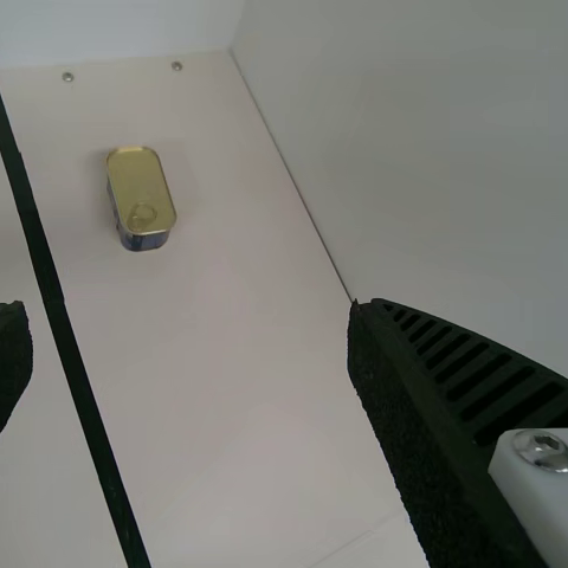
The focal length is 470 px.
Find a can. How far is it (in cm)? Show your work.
Pixel: (136, 184)
Opposite edges: (129, 147), (152, 248)
Apparent size = √((152 - 129)² + (248 - 147)²) = 104 px
True size ≈ 10.6 cm
Depth = focal length × true size / apparent size = 470 × 10.6 / 104 = 47.9 cm
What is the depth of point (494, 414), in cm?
7.2
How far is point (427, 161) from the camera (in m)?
0.41
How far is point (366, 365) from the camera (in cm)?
10.3
